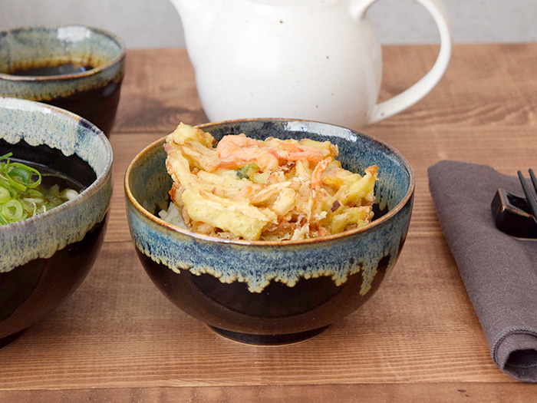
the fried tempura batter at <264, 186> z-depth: 0.463 meters
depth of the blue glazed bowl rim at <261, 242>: 0.410 meters
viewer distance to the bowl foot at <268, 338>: 0.461 meters
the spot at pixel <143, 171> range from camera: 0.488 meters
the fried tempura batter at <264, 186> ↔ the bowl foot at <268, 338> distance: 0.073 meters
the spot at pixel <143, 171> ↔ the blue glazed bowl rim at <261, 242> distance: 0.105 meters
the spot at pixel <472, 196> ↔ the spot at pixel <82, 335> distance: 0.243 meters
